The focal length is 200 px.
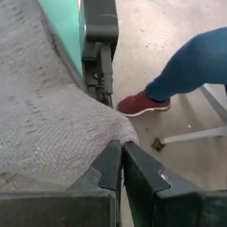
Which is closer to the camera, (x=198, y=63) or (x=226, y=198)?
(x=226, y=198)

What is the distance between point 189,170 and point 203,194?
4.153ft

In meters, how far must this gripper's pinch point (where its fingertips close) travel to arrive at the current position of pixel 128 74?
1.316

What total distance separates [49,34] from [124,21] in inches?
57.06

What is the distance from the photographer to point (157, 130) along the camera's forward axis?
4.006 ft

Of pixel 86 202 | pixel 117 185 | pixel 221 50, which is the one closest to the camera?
pixel 86 202

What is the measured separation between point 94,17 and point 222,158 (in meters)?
1.327

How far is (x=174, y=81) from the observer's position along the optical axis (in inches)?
31.98

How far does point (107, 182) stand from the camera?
0.064 meters

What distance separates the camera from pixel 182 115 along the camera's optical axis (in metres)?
1.275

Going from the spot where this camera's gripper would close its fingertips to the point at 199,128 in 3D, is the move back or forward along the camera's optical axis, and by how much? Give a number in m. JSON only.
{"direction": "forward", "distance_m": 1.164}

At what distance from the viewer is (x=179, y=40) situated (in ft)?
5.042

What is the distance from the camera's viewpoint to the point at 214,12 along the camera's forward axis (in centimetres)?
167.1

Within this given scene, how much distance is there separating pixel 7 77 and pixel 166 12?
1.678m

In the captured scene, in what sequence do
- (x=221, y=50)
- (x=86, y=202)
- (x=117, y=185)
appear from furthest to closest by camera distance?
1. (x=221, y=50)
2. (x=117, y=185)
3. (x=86, y=202)

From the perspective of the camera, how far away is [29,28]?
181 millimetres

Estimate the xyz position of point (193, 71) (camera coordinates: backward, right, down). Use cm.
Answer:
(-67.6, 25.7, -13.6)

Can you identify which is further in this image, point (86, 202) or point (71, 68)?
point (71, 68)

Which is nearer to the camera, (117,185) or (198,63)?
(117,185)

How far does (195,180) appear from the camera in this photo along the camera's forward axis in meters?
1.175

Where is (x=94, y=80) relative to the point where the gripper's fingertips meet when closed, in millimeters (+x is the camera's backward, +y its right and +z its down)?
(-80, -22, -51)

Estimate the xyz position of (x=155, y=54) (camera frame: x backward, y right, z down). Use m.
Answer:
(-1.469, 0.299, -0.418)

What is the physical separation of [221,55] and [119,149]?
1.916ft

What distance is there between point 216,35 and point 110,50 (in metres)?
0.532

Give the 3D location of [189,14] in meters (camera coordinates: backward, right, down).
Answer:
(-1.624, 0.590, -0.770)

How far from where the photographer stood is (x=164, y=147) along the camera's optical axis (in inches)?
47.39

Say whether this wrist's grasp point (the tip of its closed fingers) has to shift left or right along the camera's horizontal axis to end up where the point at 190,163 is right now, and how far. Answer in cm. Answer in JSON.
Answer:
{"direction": "right", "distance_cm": 44.1}
